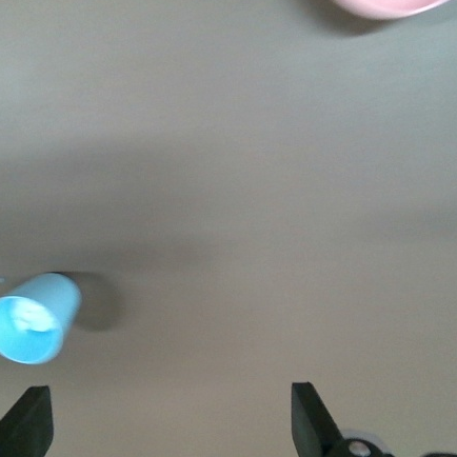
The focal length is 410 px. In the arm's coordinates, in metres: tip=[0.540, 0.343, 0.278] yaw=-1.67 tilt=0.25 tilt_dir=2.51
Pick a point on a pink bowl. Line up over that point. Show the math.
Pink bowl: at (381, 2)
Where the gripper would land: (220, 213)
Offset right in the image ≈ 0.133 m
Offset up in the image ≈ 0.185 m
Image right, in the arm's axes = (cos(yaw), sin(yaw)) = (cos(-1.67), sin(-1.67)) = (-0.099, -0.995)
Image up, in the arm's axes = (-sin(yaw), cos(yaw)) = (0.995, -0.099)
Move = offset right × image right + offset up × image up = 0.133 × (-0.099, -0.995) + 0.185 × (0.995, -0.099) = (0.171, -0.151) m
Goal = tip + move = (0.540, 0.343) + (0.171, -0.151) = (0.711, 0.192) m
Distance to move = √(0.171² + (-0.151)²) = 0.228 m
Lined up already (within 0.02 m)? 0.228 ≥ 0.02, so no
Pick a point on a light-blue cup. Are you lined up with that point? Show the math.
Light-blue cup: at (25, 323)
Where the gripper would land: (220, 213)
Offset right in the image ≈ -0.192 m
Offset up in the image ≈ -0.100 m
Image right, in the arm's axes = (cos(yaw), sin(yaw)) = (cos(-1.67), sin(-1.67)) = (-0.099, -0.995)
Image up, in the arm's axes = (-sin(yaw), cos(yaw)) = (0.995, -0.099)
Move = offset right × image right + offset up × image up = -0.192 × (-0.099, -0.995) + (-0.100) × (0.995, -0.099) = (-0.080, 0.201) m
Goal = tip + move = (0.540, 0.343) + (-0.080, 0.201) = (0.460, 0.544) m
Distance to move = √((-0.080)² + 0.201²) = 0.216 m
Lined up (within 0.02 m)? 0.216 ≥ 0.02, so no
